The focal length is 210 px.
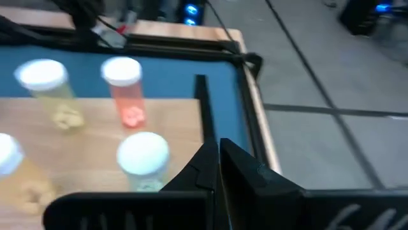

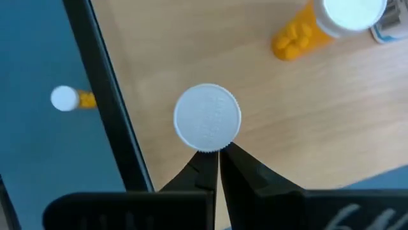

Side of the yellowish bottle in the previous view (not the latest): left.
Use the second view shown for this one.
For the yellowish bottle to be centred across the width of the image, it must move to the left.
